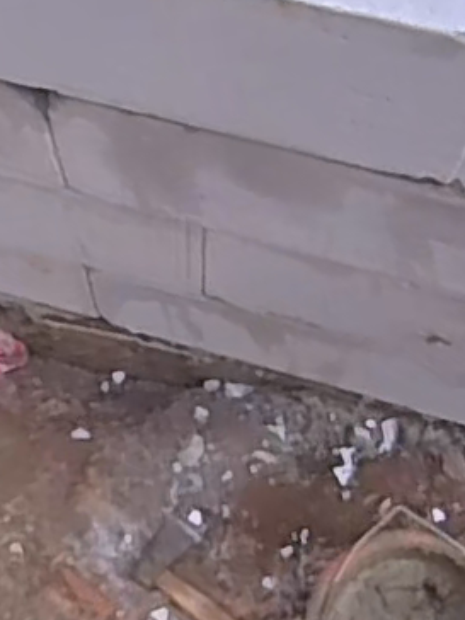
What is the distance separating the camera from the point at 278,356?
1.253 metres

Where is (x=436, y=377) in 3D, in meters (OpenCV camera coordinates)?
(0.239, 0.075, 1.175)

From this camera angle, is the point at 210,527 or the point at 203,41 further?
the point at 210,527

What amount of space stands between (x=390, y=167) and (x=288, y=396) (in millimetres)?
685

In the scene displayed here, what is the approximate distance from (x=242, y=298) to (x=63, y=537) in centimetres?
46.1

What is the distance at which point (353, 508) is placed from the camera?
134.1 cm

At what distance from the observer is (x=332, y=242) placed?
0.934 metres

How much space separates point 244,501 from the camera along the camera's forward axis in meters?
1.361

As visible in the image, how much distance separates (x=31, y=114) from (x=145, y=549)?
0.689m

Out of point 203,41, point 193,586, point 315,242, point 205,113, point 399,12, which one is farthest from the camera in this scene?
point 193,586

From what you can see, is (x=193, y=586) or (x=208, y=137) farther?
(x=193, y=586)

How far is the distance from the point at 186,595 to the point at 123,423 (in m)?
0.242

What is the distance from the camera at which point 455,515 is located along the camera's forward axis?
1330 millimetres

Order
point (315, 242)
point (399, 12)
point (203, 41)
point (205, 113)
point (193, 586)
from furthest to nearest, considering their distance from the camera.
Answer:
1. point (193, 586)
2. point (315, 242)
3. point (205, 113)
4. point (203, 41)
5. point (399, 12)

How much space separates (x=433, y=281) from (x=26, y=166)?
0.423 m

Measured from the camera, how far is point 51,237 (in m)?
1.147

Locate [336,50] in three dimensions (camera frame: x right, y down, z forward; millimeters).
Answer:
(74, -184, 672)

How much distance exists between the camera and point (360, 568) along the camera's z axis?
1.152 m

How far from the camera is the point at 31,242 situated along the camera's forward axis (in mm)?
1175

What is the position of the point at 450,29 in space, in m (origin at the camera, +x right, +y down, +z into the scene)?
(0.143, -0.183, 0.621)

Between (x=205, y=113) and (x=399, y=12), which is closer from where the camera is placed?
(x=399, y=12)

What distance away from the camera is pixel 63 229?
110.6 cm

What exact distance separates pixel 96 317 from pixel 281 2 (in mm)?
764
